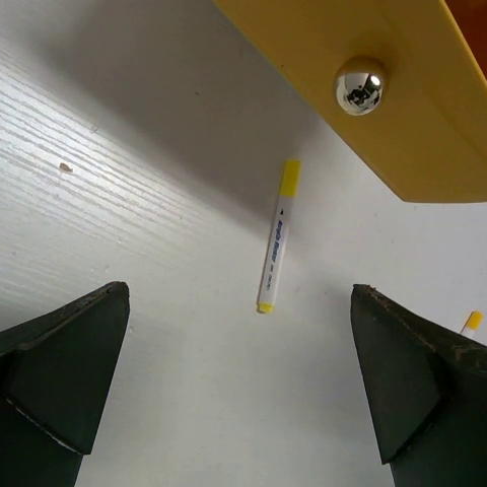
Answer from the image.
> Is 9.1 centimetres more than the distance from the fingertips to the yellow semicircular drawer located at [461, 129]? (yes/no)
no
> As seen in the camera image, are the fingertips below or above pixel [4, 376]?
above
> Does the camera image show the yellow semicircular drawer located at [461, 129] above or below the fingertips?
above
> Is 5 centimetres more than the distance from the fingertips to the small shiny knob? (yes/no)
no
